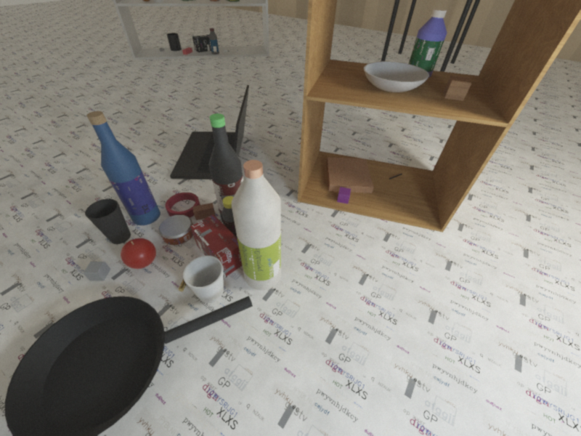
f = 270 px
depth of the block at (203, 211) (inches) = 30
the spot at pixel (263, 261) camera depth (inches) = 21
the bottle at (258, 227) z distance from camera (inches) = 18
more remote of the spot at pixel (104, 317) and the spot at pixel (179, 179) = spot at pixel (179, 179)
the spot at pixel (343, 167) vs the spot at pixel (37, 407) farther = spot at pixel (343, 167)
